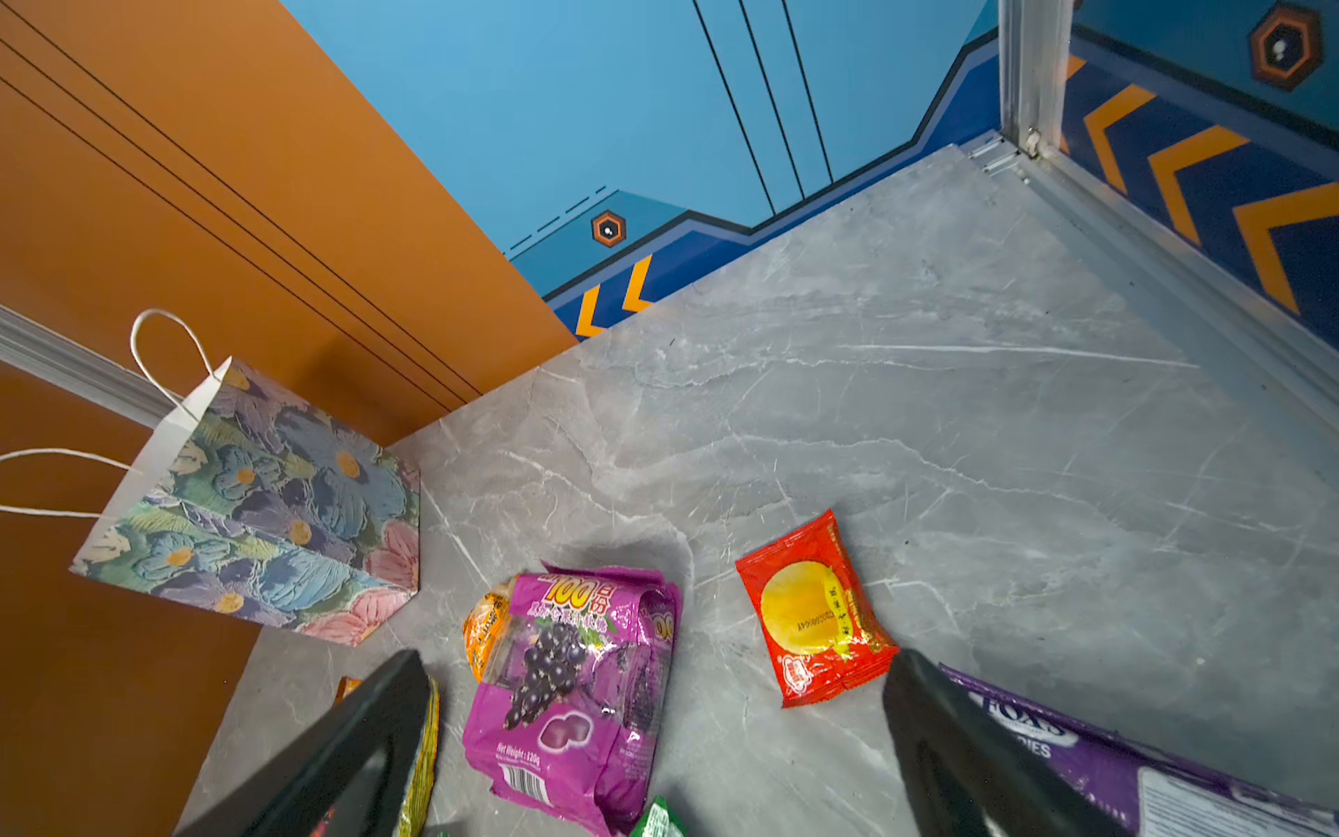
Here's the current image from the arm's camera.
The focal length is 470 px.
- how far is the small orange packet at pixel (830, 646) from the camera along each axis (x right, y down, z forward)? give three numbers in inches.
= (4.5, 5.7, 12.1)
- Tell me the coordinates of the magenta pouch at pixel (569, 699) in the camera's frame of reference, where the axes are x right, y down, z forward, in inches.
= (-2.5, 7.8, 13.5)
